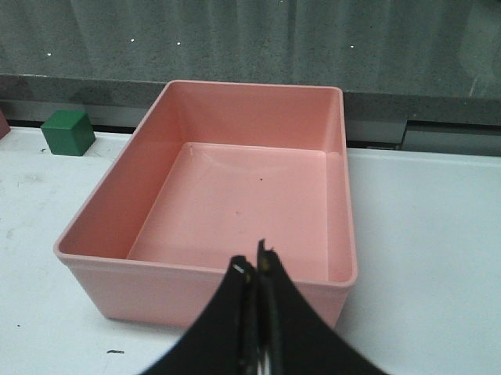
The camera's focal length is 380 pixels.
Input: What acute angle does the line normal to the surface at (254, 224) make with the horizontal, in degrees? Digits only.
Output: 89
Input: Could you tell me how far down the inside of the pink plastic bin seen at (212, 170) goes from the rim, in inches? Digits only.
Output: 4.0
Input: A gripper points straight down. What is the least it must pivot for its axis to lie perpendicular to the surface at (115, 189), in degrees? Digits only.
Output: 86
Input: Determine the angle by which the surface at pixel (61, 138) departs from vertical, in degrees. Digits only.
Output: 1
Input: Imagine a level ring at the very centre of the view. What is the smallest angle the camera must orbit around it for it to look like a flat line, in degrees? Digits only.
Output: 41
